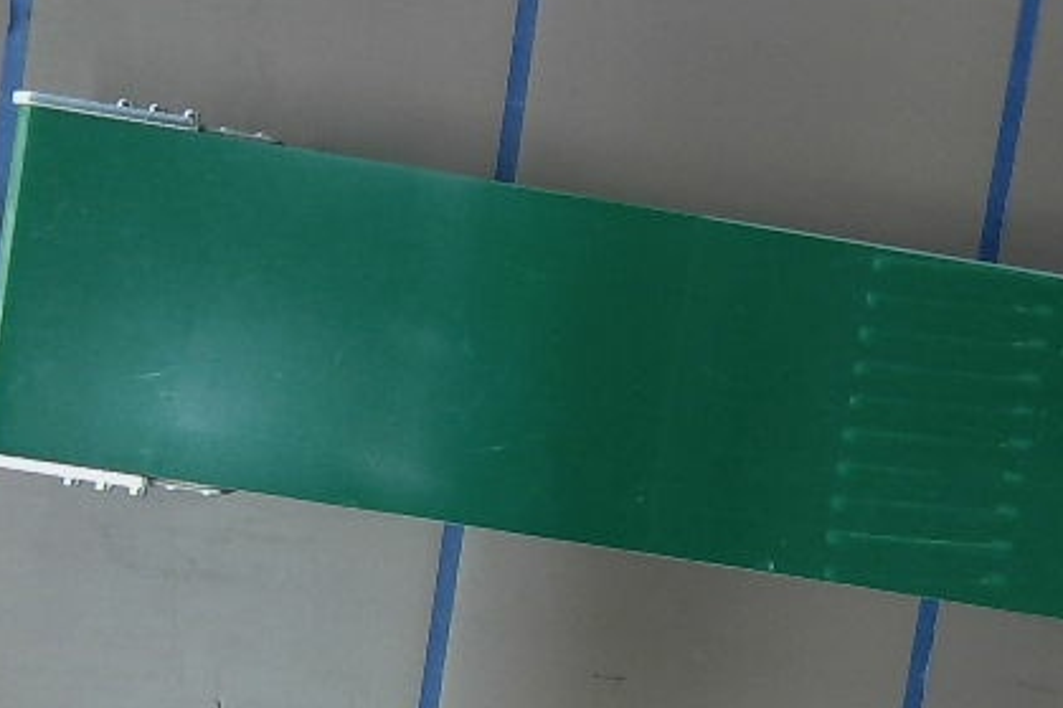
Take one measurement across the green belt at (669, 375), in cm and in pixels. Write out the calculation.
Actual size: about 14.6 cm
Edges: (642, 548), (694, 217)
Apparent size = sqrt((694 - 642)^2 + (548 - 217)^2) = 335 px
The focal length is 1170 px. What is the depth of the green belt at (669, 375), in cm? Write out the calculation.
Distance from the camera = focal length * actual size / apparent size = 1170 * 14.6 / 335 = 51.0 cm
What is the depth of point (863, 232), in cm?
58.2
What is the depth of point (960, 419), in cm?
51.6
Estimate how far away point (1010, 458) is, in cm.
51.8
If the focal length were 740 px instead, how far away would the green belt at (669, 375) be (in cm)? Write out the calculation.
Distance from the camera = focal length * actual size / apparent size = 740 * 14.6 / 335 = 32.3 cm
